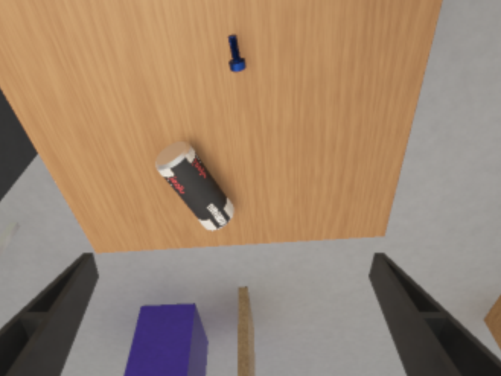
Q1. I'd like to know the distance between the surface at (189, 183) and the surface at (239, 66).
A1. 16.0 centimeters

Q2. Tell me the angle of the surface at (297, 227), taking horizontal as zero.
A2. 0°

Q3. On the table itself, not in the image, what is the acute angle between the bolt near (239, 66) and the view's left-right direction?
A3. 81°

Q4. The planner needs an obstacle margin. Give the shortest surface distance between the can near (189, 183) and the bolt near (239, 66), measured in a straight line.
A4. 11.1 centimeters

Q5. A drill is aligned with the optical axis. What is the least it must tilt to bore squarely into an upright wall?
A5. 48°

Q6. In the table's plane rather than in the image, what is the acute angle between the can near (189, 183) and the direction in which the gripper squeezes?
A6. 63°

